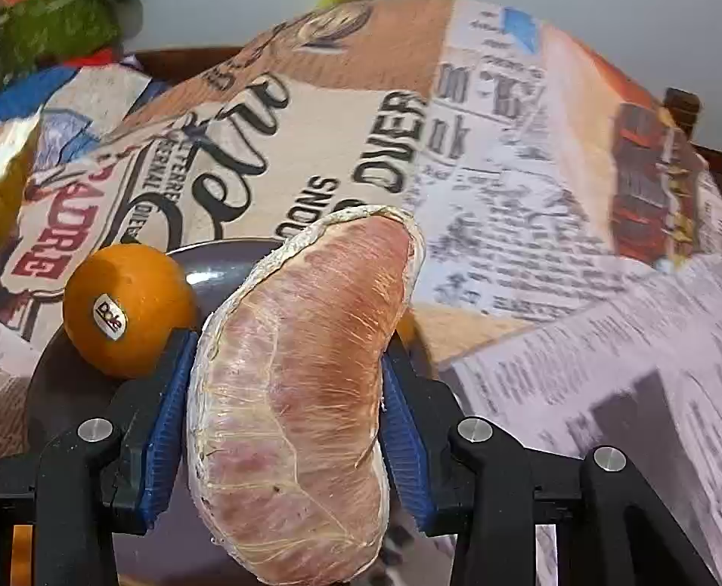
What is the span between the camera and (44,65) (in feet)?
2.819

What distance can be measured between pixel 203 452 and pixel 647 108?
53.5cm

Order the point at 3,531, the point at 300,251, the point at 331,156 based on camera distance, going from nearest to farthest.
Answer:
the point at 3,531 → the point at 300,251 → the point at 331,156

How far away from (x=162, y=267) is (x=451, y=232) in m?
0.182

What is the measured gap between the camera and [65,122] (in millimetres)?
718

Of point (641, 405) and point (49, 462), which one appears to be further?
point (641, 405)

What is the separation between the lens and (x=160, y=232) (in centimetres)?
29.3

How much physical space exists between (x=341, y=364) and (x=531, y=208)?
0.860ft

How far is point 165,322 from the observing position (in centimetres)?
19.3

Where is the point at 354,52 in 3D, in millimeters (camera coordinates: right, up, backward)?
(0, 245, -436)

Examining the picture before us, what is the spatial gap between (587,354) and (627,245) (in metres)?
0.107

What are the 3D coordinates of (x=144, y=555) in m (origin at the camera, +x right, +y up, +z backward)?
(-0.080, -0.109, -0.152)

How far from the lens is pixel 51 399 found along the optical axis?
19.2cm

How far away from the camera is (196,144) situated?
35.3 cm

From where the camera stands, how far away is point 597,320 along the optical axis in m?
0.242

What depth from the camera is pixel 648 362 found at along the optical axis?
0.223 m

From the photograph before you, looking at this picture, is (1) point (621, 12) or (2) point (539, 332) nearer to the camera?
(2) point (539, 332)

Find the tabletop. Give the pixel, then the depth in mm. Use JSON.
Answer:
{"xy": [634, 333], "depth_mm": 236}
